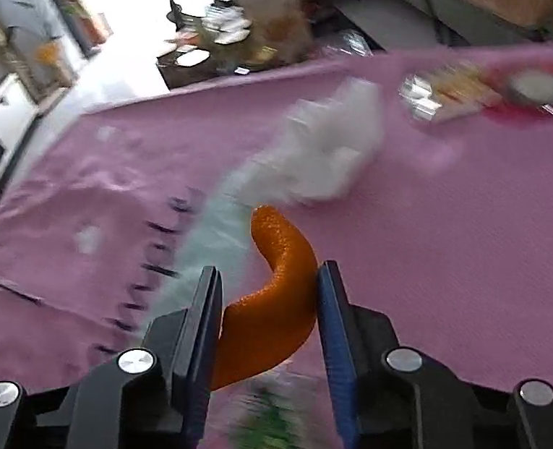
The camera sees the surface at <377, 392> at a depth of 7.7 cm.
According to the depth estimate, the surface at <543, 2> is 88.5 cm from the camera.
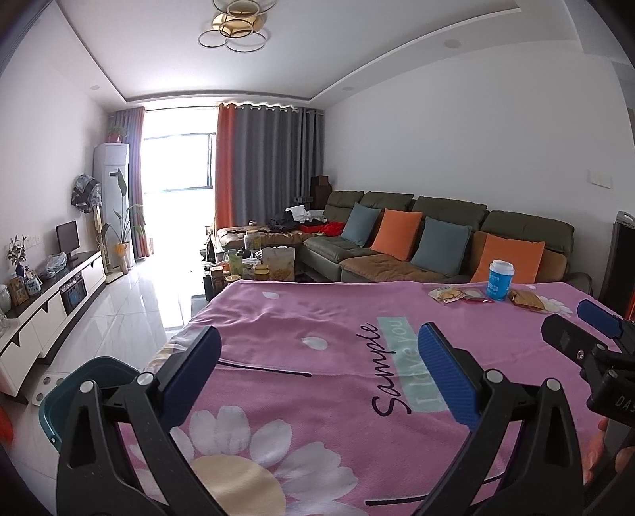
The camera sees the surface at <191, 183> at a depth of 317.4 cm.
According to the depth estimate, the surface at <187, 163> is 305.8 cm from the camera.
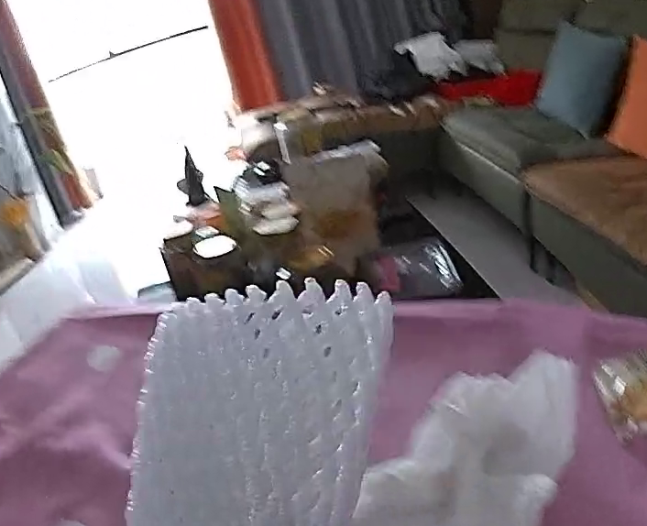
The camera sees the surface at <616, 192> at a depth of 125.2 cm.
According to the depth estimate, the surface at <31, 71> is 301.7 cm from the camera.
